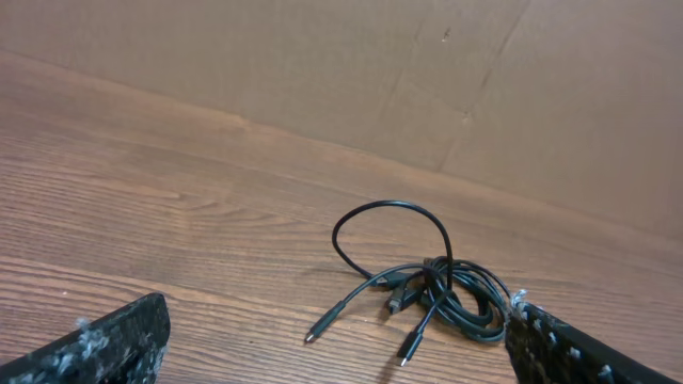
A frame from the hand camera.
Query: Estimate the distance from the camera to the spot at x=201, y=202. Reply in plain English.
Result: 37.0 cm.
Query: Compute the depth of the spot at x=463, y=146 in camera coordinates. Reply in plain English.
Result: It's roughly 64.1 cm from the lens.
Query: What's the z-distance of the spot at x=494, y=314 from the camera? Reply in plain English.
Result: Estimated at 36.7 cm.
